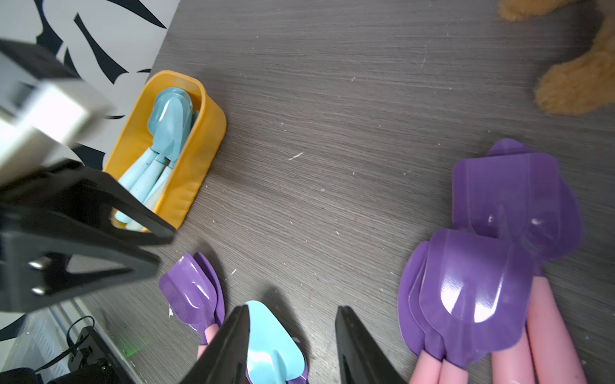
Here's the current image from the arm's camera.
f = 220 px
hmm, the blue shovels at (170, 116)... left of my hand or right? Left.
what depth is the blue shovels at (170, 116) at About 34.2 cm.
